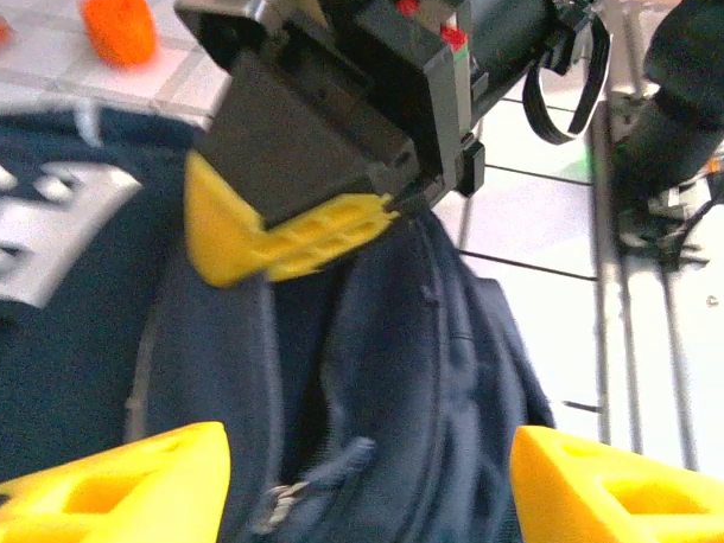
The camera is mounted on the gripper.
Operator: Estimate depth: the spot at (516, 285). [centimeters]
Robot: 33.7 centimeters
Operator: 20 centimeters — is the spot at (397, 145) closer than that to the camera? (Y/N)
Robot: Y
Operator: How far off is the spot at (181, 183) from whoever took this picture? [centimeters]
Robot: 29.9 centimeters
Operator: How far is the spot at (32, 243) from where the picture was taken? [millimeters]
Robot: 259 millimeters
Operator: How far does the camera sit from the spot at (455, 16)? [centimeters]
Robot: 10.9 centimeters
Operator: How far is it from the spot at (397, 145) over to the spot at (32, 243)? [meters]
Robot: 0.234 meters
